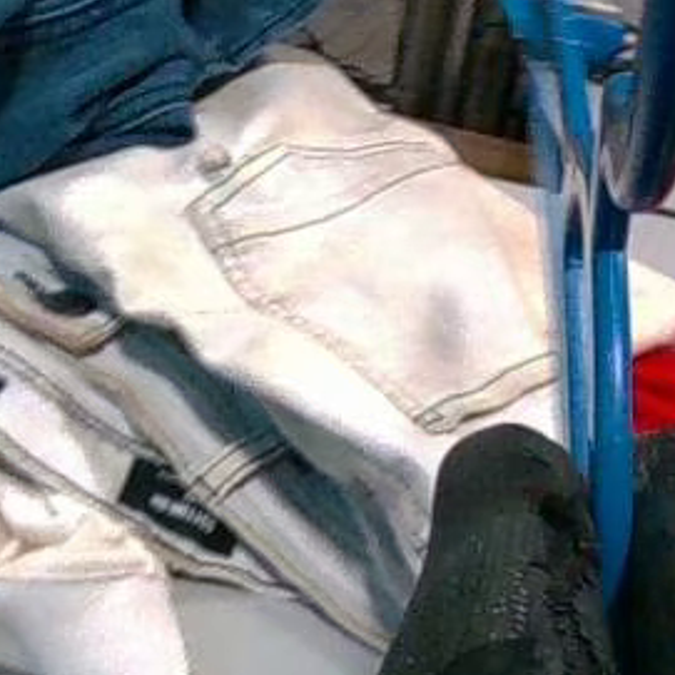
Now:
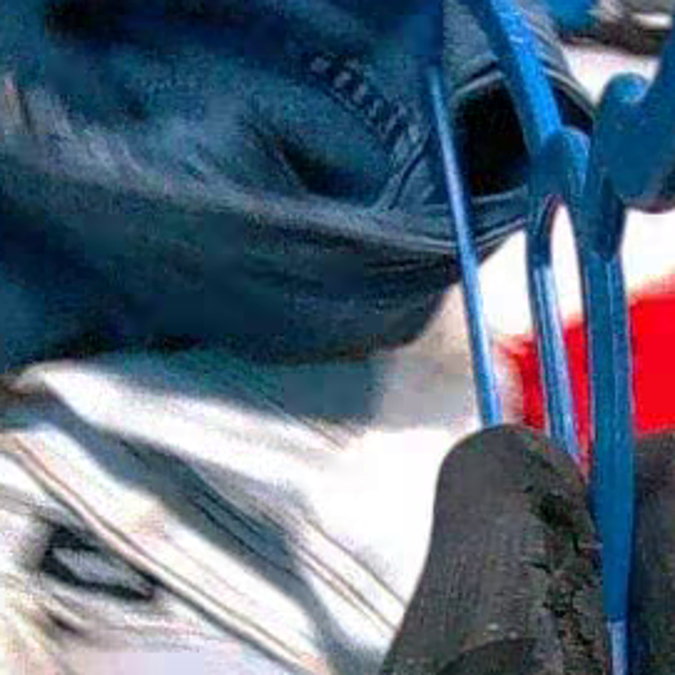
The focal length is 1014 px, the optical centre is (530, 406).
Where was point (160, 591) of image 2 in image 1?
[230, 541]
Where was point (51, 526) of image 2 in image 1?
[146, 465]
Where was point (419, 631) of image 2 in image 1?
on the gripper
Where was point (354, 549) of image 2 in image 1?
hidden
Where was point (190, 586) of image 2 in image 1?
[260, 541]
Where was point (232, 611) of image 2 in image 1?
[295, 569]
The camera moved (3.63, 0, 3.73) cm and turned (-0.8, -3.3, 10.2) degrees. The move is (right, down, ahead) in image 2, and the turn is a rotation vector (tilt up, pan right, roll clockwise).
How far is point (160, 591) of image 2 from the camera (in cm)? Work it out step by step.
Same point in image 1: (230, 541)
Lens distortion: small
With the camera's turn undone = (230, 541) rotated by (0.8, 3.3, -10.2) degrees = (320, 570)
Shift in x = 320 − 160 = 160 px
Pixels from centre = 320 − 530 = -210 px
Depth = (focal length × move right − pixels from centre × move ahead) / shift = (1014 × 3.63 − (-210) × 3.73) / 160 = (3680.82 − (-783.3)) / 160 = 4464.12 / 160 = 27.9 cm
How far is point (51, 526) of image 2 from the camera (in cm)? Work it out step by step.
Same point in image 1: (146, 465)
Lens distortion: small
With the camera's turn undone = (146, 465) rotated by (0.8, 3.3, -10.2) degrees = (226, 510)
Shift in x = 226 − 51 = 175 px
Pixels from centre = 226 − 530 = -304 px
Depth = (focal length × move right − pixels from centre × move ahead) / shift = (1014 × 3.63 − (-304) × 3.73) / 175 = (3680.82 − (-1133.92)) / 175 = 4814.74 / 175 = 27.5 cm
